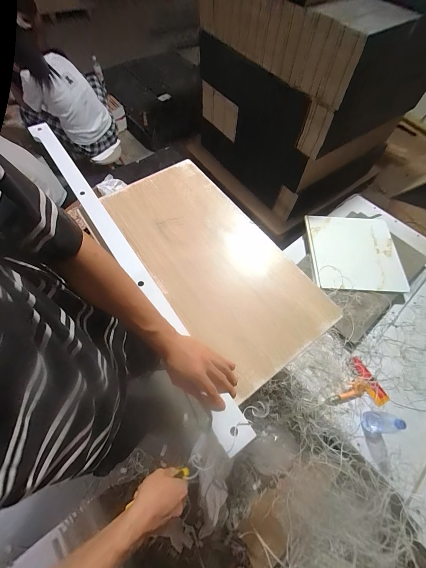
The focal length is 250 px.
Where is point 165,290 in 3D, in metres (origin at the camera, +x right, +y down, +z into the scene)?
(-0.115, 0.017, 0.600)

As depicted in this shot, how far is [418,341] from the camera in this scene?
1.138 m

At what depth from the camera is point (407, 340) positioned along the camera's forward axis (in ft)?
3.744

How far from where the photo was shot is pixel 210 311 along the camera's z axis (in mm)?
593

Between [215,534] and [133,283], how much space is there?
4.082 feet

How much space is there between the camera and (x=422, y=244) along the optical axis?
4.544ft

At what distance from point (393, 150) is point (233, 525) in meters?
2.702

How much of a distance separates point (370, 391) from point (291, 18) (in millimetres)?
1533

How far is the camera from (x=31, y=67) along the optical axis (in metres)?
1.310

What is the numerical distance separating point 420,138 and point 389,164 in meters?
0.315

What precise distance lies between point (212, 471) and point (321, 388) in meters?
0.638

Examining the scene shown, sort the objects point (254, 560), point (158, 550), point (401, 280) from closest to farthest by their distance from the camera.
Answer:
point (254, 560)
point (158, 550)
point (401, 280)

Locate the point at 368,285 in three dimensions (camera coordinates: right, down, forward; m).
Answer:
(0.749, 0.008, 1.197)

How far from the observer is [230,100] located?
147.8cm

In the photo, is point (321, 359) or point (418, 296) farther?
point (418, 296)

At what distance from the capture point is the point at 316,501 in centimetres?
85.1

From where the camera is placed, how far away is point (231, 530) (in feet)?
3.466

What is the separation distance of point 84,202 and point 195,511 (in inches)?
53.15

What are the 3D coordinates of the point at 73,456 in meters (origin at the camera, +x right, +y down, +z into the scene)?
(-0.227, 0.281, 0.403)

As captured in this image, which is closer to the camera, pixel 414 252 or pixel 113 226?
pixel 113 226

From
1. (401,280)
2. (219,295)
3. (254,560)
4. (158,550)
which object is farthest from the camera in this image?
(401,280)

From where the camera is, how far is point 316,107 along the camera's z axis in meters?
1.099
